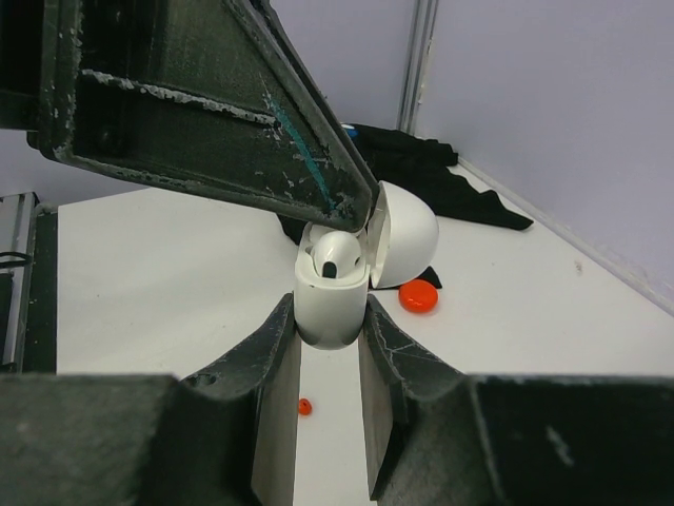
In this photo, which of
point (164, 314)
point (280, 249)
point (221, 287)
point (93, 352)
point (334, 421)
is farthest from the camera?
point (280, 249)

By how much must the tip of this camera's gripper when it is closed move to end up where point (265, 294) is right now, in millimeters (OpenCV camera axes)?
(-88, 34, 372)

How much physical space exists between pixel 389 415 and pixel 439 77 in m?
0.842

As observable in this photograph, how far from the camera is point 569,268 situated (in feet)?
1.926

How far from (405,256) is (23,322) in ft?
1.769

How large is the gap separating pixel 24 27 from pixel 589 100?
64.1cm

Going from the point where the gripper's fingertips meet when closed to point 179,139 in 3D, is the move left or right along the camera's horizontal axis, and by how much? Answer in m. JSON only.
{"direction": "left", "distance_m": 0.040}

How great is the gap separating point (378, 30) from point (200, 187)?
2.537ft

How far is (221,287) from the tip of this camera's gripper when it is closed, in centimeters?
40.6

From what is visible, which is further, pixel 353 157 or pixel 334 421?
pixel 334 421

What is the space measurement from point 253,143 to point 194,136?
0.016 meters

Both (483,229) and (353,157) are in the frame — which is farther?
(483,229)

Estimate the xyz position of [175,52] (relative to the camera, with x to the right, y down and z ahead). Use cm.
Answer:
(-4.0, -5.0, 10.2)

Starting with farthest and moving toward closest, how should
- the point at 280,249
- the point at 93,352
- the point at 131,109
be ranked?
the point at 280,249
the point at 93,352
the point at 131,109

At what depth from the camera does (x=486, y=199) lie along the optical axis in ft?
2.222

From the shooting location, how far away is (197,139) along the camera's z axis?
109 millimetres

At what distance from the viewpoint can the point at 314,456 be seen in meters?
0.372

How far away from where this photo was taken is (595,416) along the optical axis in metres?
0.032

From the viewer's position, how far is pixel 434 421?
1.83 inches

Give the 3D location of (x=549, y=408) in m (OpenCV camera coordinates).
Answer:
(0.017, 0.012, 0.033)

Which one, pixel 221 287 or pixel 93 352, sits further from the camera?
pixel 221 287

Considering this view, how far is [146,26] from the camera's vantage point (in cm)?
10.0

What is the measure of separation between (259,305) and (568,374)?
363mm

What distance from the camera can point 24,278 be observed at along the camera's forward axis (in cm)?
52.3

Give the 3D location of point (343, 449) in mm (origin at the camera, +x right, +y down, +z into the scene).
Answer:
(6, 180, 378)

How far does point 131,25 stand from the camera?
0.329 ft

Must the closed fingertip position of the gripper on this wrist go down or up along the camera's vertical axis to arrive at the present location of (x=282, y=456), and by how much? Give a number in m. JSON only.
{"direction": "down", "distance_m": 0.027}
